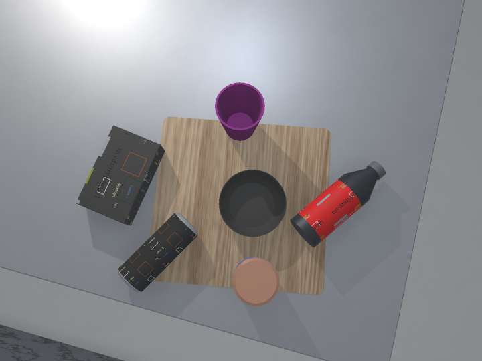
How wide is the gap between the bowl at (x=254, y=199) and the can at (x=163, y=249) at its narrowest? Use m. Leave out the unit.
0.045
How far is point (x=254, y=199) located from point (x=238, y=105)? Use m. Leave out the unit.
0.162
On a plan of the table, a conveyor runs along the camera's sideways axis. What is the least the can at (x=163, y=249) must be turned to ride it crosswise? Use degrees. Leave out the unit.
44
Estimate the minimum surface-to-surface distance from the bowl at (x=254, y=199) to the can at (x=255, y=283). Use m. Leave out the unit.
0.032
